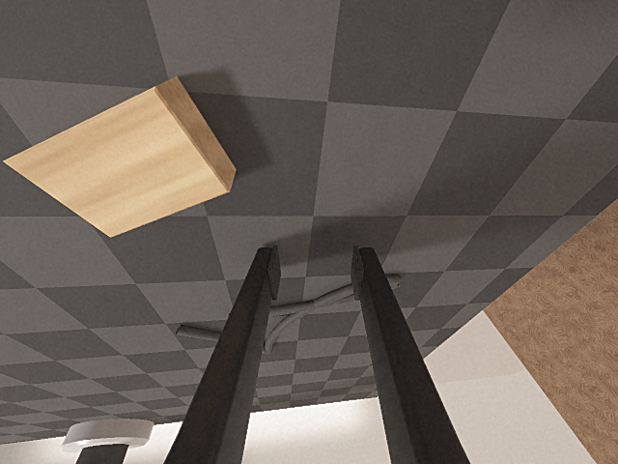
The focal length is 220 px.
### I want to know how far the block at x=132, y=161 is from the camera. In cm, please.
5.3 cm.

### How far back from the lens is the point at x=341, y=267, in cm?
11.5 cm.

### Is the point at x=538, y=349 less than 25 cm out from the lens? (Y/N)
N.

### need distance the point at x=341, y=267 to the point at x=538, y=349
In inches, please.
21.1 in.

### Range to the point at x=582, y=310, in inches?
13.6 in.

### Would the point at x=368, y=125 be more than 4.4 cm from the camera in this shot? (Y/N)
Y.

